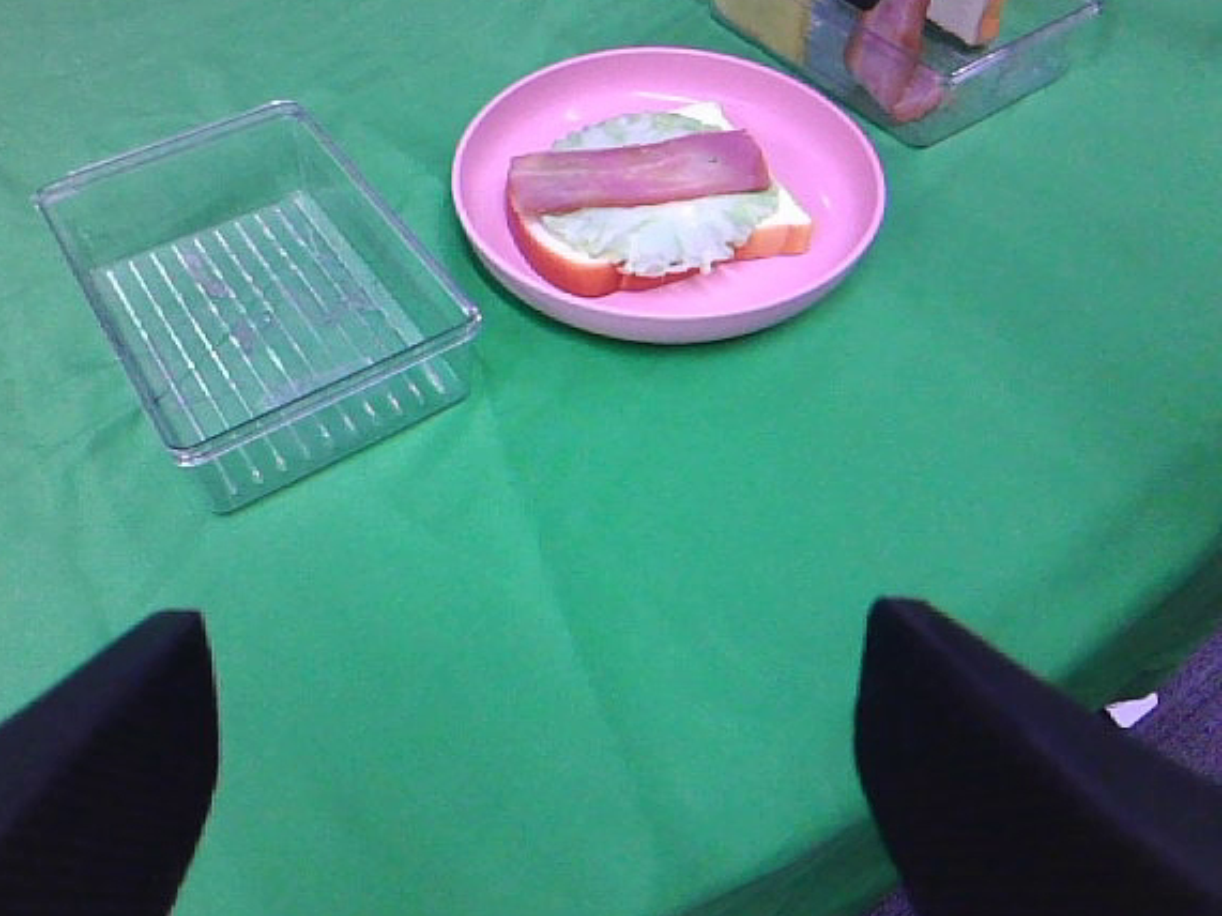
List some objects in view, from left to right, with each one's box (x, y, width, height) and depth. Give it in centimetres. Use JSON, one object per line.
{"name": "clear plastic container", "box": [34, 103, 448, 409], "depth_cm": 50.1}
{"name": "pink plate", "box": [452, 47, 434, 295], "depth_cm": 55.4}
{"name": "bread slice", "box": [505, 103, 308, 194], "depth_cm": 50.9}
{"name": "lettuce", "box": [541, 111, 238, 165], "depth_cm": 49.8}

